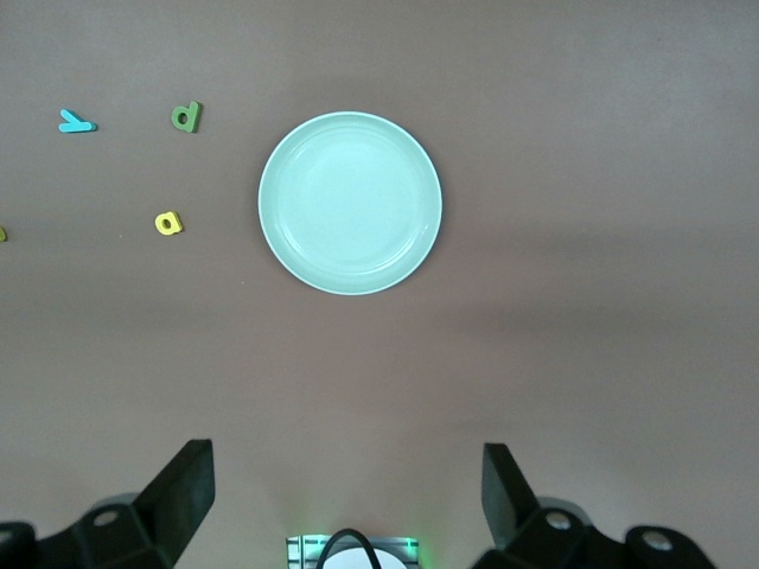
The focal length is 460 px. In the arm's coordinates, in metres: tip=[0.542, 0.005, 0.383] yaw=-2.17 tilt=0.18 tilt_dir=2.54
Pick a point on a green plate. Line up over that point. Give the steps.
Green plate: pixel (351, 200)
Going straight down, the gripper lands at: (369, 240)
Gap right in the image ≈ -0.019 m
Gap up in the image ≈ 0.045 m
Image right, in the arm's axes = (cos(yaw), sin(yaw)) = (cos(-2.17), sin(-2.17)) = (-0.564, -0.826)
Image up, in the arm's axes = (-sin(yaw), cos(yaw)) = (0.826, -0.564)
Move = gap right × image right + gap up × image up = -0.019 × (-0.564, -0.826) + 0.045 × (0.826, -0.564) = (0.048, -0.010) m
New position = tip + move = (0.542, 0.005) + (0.048, -0.010) = (0.590, -0.005) m
Length of the move = √(0.048² + (-0.010)²) = 0.049 m
Lined up before the move (within 0.02 m)? 0.049 ≥ 0.02, so no
